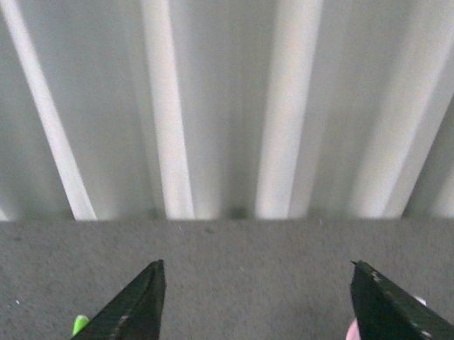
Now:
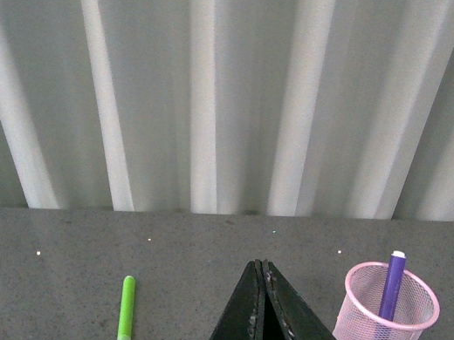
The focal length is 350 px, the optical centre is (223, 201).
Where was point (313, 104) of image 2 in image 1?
[306, 87]
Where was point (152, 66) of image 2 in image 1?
[97, 46]
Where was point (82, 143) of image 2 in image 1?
[27, 143]
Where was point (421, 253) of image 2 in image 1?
[438, 264]
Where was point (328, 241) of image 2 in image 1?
[326, 252]
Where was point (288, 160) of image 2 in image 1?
[277, 157]
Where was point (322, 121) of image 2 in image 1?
[318, 108]
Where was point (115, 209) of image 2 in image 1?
[76, 218]
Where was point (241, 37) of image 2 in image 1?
[207, 2]
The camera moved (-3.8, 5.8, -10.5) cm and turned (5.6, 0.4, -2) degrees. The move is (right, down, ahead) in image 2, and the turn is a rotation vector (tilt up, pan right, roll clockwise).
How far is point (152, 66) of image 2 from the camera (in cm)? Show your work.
In image 1: (97, 46)
Lens distortion: small
Corrected for the turn = (97, 46) rotated by (-5.6, -0.4, 2) degrees = (104, 81)
Disparity in x = 104 - 152 = -48 px
Pixels from centre = 104 - 223 = -119 px
Depth = (focal length × move right - pixels from centre × move ahead) / disparity = (350 × (-3.8) - (-119) × (-10.5)) / (-48) = (-1330 - 1249.5) / (-48) = -2579.5 / (-48) = 53.7 cm
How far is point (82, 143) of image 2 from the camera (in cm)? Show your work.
In image 1: (27, 143)
Lens distortion: small
Corrected for the turn = (27, 143) rotated by (-5.6, -0.4, 2) degrees = (28, 171)
Disparity in x = 28 - 82 = -54 px
Pixels from centre = 28 - 223 = -195 px
Depth = (focal length × move right - pixels from centre × move ahead) / disparity = (350 × (-3.8) - (-195) × (-10.5)) / (-54) = (-1330 - 2047.5) / (-54) = -3377.5 / (-54) = 62.5 cm
